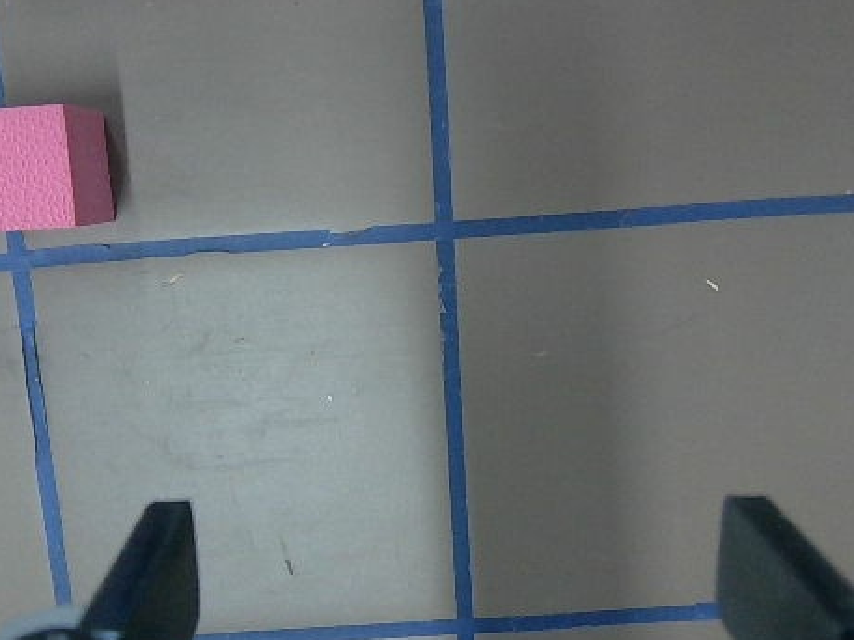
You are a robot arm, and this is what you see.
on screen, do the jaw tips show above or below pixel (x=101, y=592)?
above
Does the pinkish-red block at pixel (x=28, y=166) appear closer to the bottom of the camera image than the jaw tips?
no
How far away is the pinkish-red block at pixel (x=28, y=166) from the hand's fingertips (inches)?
13.3
